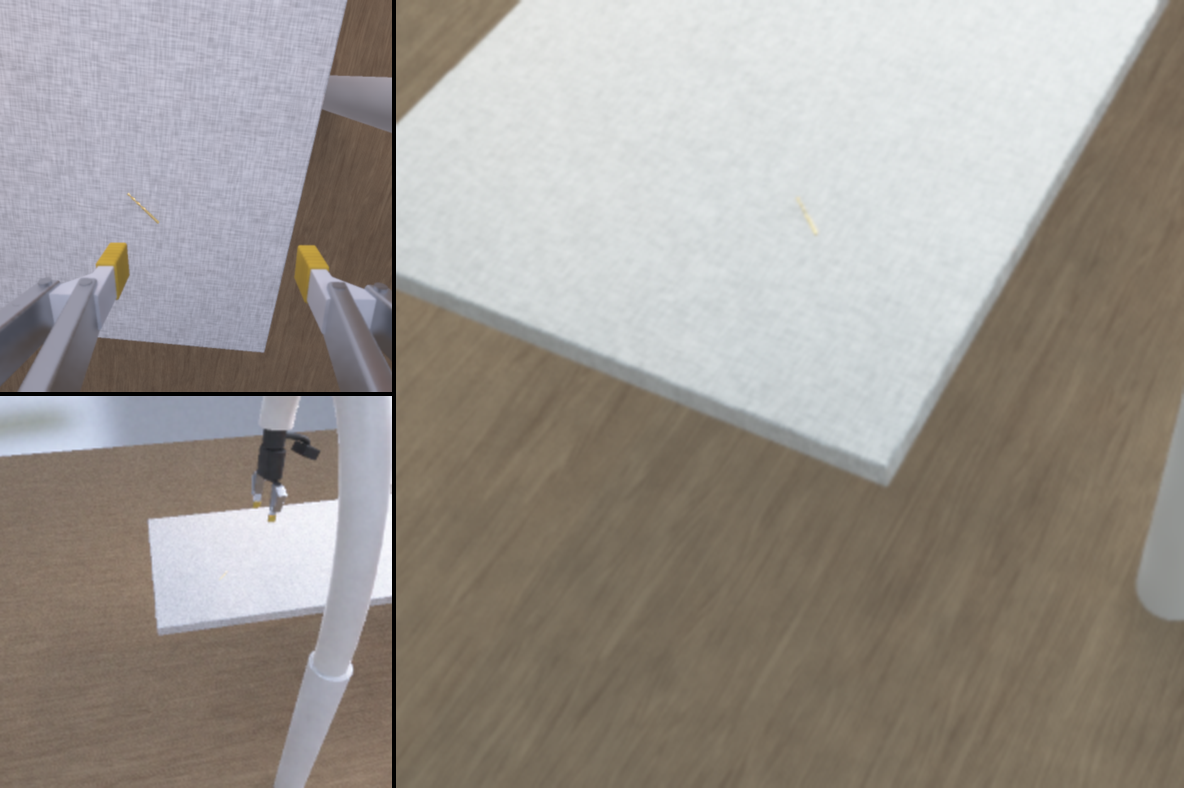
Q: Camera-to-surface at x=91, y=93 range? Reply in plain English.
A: Looking through the camera, the surface at x=91, y=93 is about 14 inches away.
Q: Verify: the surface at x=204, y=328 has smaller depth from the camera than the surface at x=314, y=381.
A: Yes
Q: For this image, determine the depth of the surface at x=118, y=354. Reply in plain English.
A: Relative to the camera, the surface at x=118, y=354 sits at a depth of 54 inches.
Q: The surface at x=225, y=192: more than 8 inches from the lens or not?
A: Yes
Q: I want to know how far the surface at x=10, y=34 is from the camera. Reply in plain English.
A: The camera is separated from the surface at x=10, y=34 by 13 inches.
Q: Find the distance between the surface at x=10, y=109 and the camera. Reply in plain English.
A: In this image, the depth of the surface at x=10, y=109 is roughly 14 inches.
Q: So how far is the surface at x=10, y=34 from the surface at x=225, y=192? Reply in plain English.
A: The real-world distance between the surface at x=10, y=34 and the surface at x=225, y=192 is approximately 11 inches.
